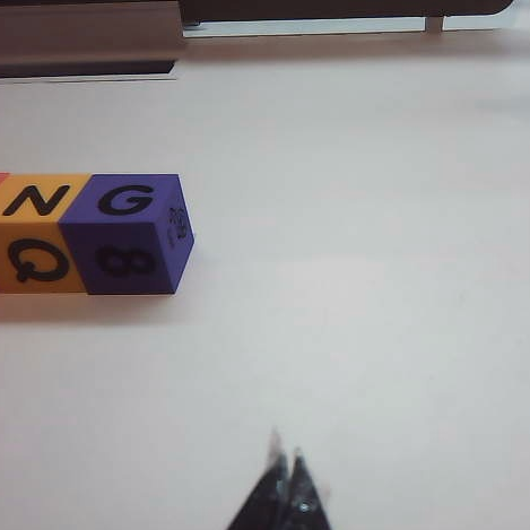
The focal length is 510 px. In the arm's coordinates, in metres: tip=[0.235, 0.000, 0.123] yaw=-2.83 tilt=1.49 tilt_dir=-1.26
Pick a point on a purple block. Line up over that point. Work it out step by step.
Purple block: pixel (124, 228)
Going straight down, the gripper lands: below the image
Offset right in the image ≈ -0.106 m
Offset up in the image ≈ 0.173 m
Image right, in the arm's axes = (cos(yaw), sin(yaw)) = (cos(-2.83), sin(-2.83)) = (-0.952, -0.307)
Image up, in the arm's axes = (-sin(yaw), cos(yaw)) = (0.307, -0.952)
Move = offset right · image right + offset up · image up = -0.106 · (-0.952, -0.307) + 0.173 · (0.307, -0.952) = (0.154, -0.132) m
Goal = tip + move = (0.235, 0.000) + (0.154, -0.132) = (0.389, -0.132) m
Length of the move = √(0.154² + (-0.132)²) = 0.203 m
Lined up already (within 0.02 m)? 0.203 ≥ 0.02, so no
